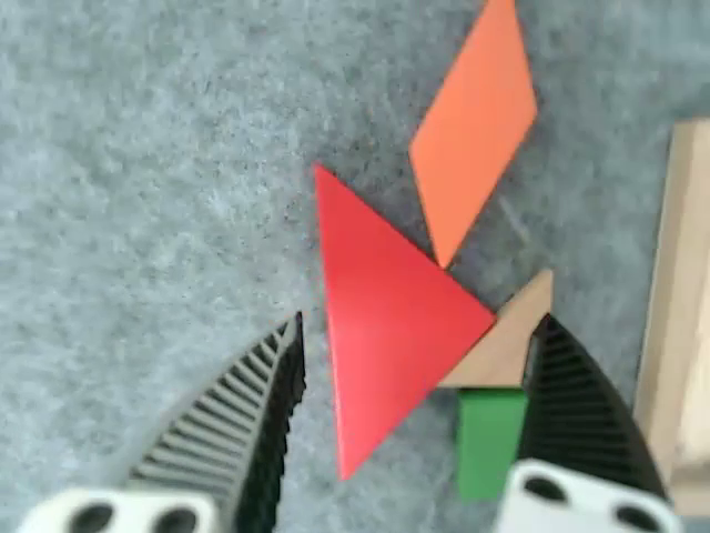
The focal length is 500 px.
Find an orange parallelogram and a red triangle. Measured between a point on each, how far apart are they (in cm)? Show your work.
Orange parallelogram: at (476, 127), depth ≈ 13.7 cm
Red triangle: at (383, 345), depth ≈ 14.6 cm
Offset across the image ≈ 6.6 cm
Depth offset = 14.6 - 13.7 = 0.9 cm
Distance = sqrt(offset across the image^2 + depth offset^2) = sqrt(6.6^2 + 0.9^2) = 6.7 cm
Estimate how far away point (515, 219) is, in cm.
15.2
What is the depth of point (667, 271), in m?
0.15
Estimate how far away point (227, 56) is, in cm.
13.7
